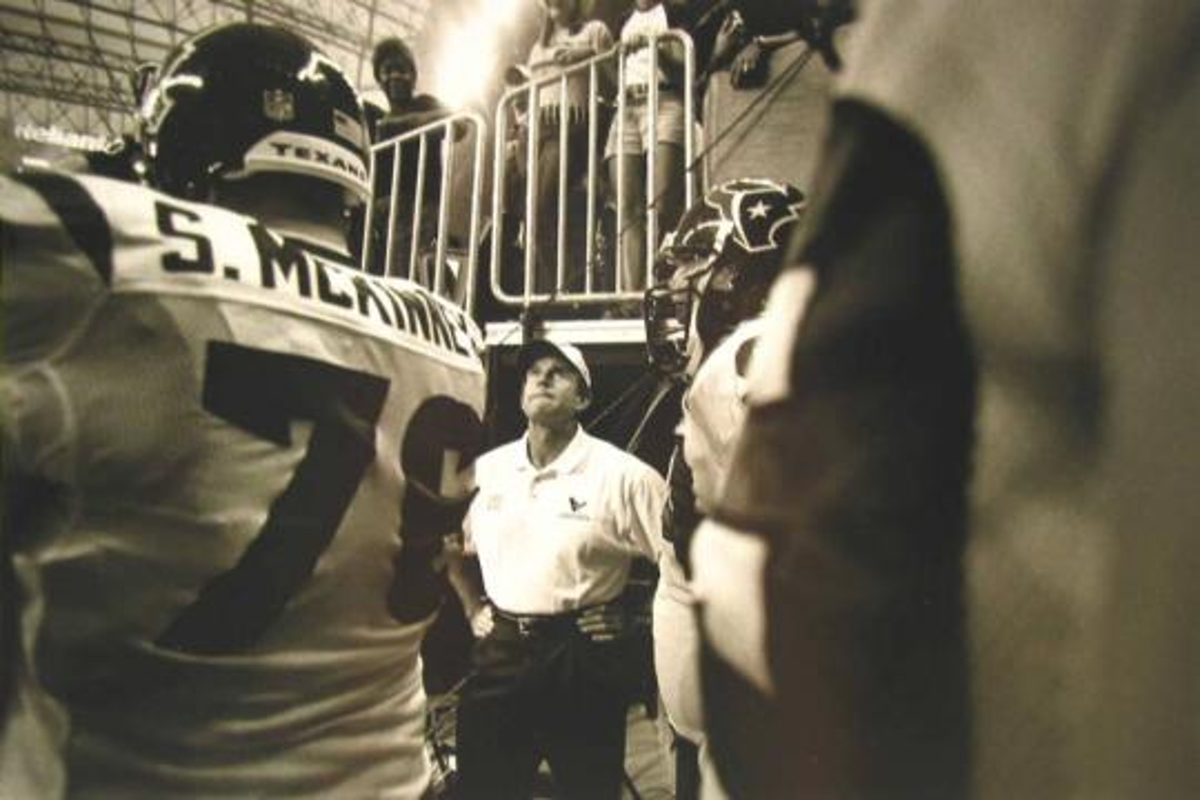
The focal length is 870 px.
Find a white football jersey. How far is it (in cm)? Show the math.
Pixel: (716, 412)
Opposite edges: (696, 507), (745, 321)
Apparent span = √((745 − 696)² + (507 − 321)²) = 192 px
Actual span ≈ 38.8 cm
Depth = focal length × actual span ÷ apparent span = 870 × 38.8 ÷ 192 = 175.8 cm
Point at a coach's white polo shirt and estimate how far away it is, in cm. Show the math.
Pixel: (563, 523)
Opposite edges: (478, 554), (665, 487)
Apparent span = √((665 − 478)² + (554 − 487)²) = 199 px
Actual span ≈ 59.9 cm
Depth = focal length × actual span ÷ apparent span = 870 × 59.9 ÷ 199 = 261.9 cm
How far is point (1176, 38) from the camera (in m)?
0.751
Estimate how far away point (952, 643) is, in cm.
74.3
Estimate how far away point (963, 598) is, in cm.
74.4
